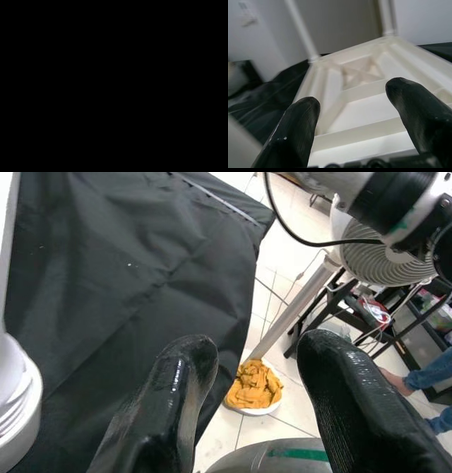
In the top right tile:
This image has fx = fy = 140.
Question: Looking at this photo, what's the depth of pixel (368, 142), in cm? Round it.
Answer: 20 centimetres

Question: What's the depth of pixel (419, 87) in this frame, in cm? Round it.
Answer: 8 centimetres

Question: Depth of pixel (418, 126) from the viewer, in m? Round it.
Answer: 0.07 metres

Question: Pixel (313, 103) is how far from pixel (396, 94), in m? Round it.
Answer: 0.05 metres

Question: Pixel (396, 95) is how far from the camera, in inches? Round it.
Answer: 3 inches

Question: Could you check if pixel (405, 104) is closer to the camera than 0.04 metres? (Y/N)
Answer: N

